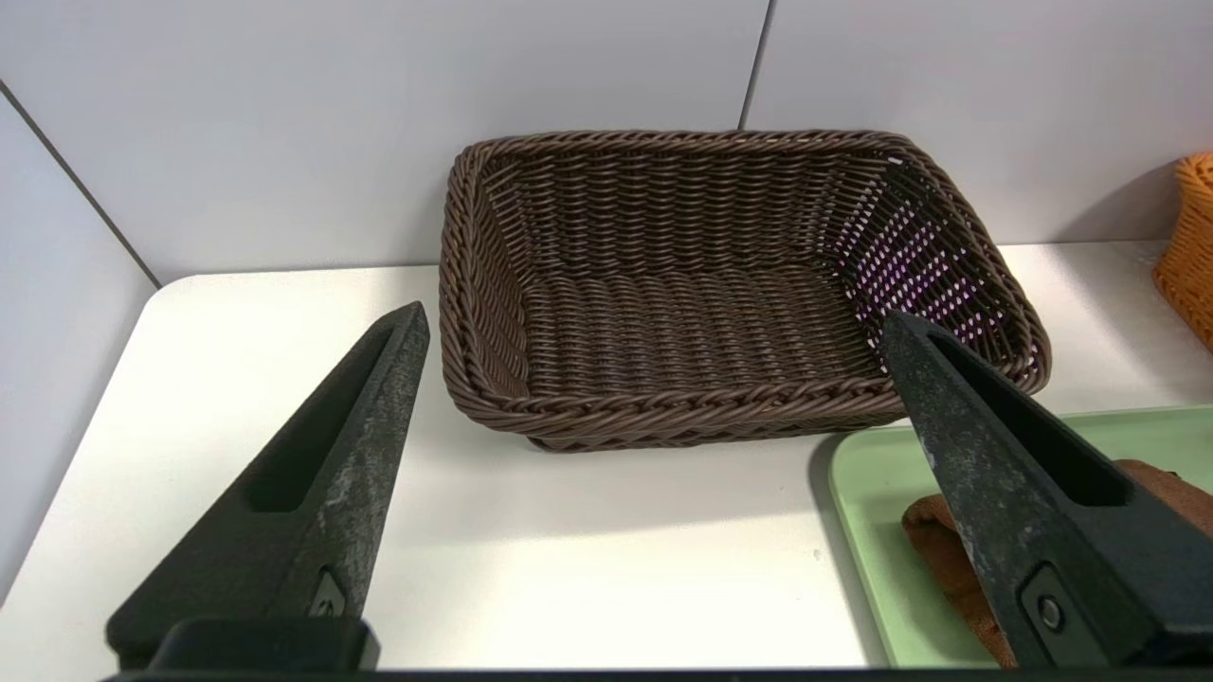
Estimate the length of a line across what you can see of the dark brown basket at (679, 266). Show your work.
Real span ≈ 29.5 cm
Edges: (441, 298), (1008, 271)
Apparent span = √((1008 − 441)² + (298 − 271)²) = 568 px
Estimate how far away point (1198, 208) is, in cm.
41.5
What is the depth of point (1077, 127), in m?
0.406
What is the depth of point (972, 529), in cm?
9.2
